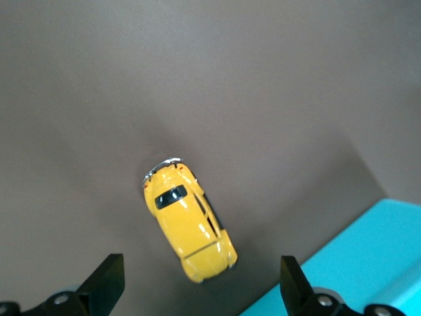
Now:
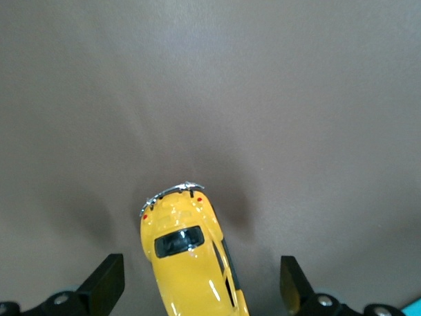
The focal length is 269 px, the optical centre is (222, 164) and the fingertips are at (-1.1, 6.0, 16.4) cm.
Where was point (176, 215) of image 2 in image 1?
[166, 180]
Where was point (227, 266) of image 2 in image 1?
[209, 210]
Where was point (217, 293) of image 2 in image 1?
[202, 227]
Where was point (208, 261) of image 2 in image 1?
[192, 206]
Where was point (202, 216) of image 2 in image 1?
[184, 178]
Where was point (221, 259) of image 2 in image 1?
[202, 205]
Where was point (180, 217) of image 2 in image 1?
[169, 181]
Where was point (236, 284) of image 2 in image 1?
[219, 225]
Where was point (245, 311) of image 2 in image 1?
[230, 244]
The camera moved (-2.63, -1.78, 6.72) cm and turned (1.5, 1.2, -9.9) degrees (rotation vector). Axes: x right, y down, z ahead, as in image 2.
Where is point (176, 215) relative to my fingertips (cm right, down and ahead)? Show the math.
Same point in image 1: (166, 180)
Lens distortion: small
Corrected for the turn = (166, 180) rotated by (-1.5, -1.2, 9.9) degrees = (157, 177)
Shift in y = 177 − 215 = -38 px
Pixels from centre = 177 − 164 = 13 px
Depth = (focal length × move down − pixels from centre × move ahead) / shift = (269 × (-1.78) − 13 × 6.72) / (-38) = (-478.82 − 87.36) / (-38) = -566.18 / (-38) = 14.9 cm
Right of the camera = (x − centre x) × depth / focal length = (176 − 222) × 14.9 / 269 = -2.5 cm
Down from the camera = (y − centre y) × depth / focal length = (215 − 164) × 14.9 / 269 = 2.8 cm
From the fingertips = (right, down, depth) − fingertips = (-2.5, 2.8, 14.9) − (-1.1, 6.0, 16.4) = (-1.4, -3.2, -1.5) cm
Would closing now pinch that exact spot? no
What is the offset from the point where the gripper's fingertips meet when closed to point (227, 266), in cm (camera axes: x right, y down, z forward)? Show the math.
Same point in image 1: (209, 210)
Lens distortion: small
Corrected for the turn = (209, 210) rotated by (-1.5, -1.2, 9.9) degrees = (195, 214)
Shift in y = 214 − 266 = -52 px
Pixels from centre = 214 − 164 = 50 px
Depth = (focal length × move down − pixels from centre × move ahead) / shift = (269 × (-1.78) − 50 × 6.72) / (-52) = (-478.82 − 336) / (-52) = -814.82 / (-52) = 15.7 cm
Right of the camera = (x − centre x) × depth / focal length = (227 − 222) × 15.7 / 269 = 0.3 cm
Down from the camera = (y − centre y) × depth / focal length = (266 − 164) × 15.7 / 269 = 6.0 cm
From the fingertips = (right, down, depth) − fingertips = (0.3, 6.0, 15.7) − (-1.1, 6.0, 16.4) = (1.4, 0.0, -0.7) cm
Would closing now pinch that exact spot? yes
